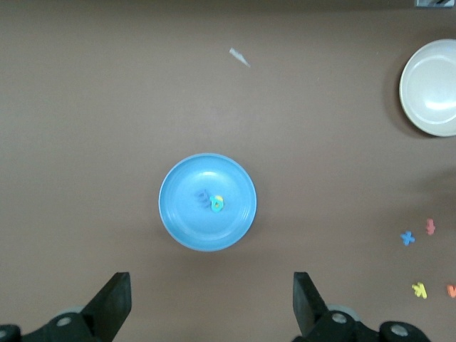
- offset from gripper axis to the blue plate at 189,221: Left 7.5 cm and down 7.1 cm.
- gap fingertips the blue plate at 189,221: 41.7 cm.
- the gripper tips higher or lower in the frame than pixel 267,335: Higher.
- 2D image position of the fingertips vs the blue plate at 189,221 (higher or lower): Lower.
